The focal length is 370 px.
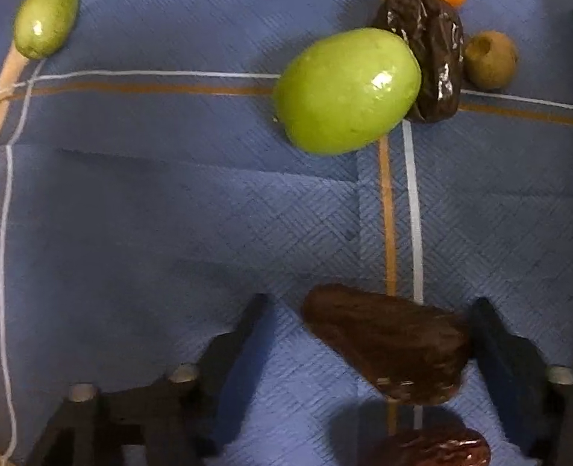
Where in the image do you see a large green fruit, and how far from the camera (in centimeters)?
(347, 90), 10.2 centimeters

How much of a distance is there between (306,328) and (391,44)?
98 millimetres

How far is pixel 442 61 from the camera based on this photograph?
0.352ft

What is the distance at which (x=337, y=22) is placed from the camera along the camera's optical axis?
0.468 ft

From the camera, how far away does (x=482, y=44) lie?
0.116 metres

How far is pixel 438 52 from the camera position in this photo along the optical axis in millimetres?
107

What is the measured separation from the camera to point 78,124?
0.154m

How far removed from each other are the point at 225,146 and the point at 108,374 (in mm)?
106

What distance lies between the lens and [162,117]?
14.7 cm

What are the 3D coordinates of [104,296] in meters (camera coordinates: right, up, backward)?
(-0.077, -0.027, -0.140)

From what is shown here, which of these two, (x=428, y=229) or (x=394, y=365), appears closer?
(x=394, y=365)

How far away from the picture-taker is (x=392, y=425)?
11.7cm

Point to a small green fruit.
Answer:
(46,15)

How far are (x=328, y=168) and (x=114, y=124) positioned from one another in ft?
0.327

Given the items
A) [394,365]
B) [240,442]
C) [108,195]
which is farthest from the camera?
[108,195]

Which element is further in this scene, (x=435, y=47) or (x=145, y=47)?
(x=145, y=47)

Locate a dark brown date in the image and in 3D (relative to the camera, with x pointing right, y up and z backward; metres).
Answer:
(393, 348), at (0.029, -0.034, -0.100)

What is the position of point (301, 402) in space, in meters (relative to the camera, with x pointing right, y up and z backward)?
(0.003, -0.061, -0.123)

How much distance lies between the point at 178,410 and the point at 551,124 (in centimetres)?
16.9

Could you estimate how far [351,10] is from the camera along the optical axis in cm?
14.3
